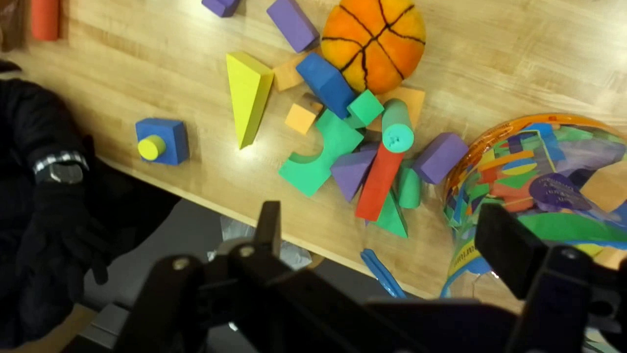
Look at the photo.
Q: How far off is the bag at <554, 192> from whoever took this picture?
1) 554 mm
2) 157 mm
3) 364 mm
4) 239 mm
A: 3) 364 mm
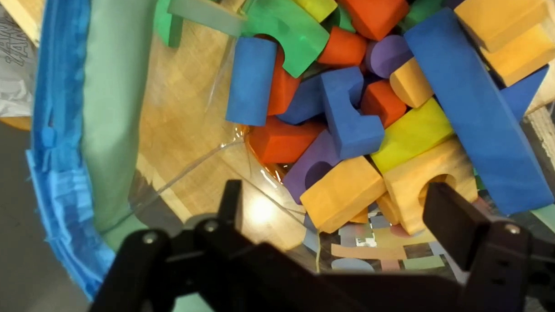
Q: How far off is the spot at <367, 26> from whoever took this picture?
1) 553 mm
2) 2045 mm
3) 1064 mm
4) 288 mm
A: 4) 288 mm
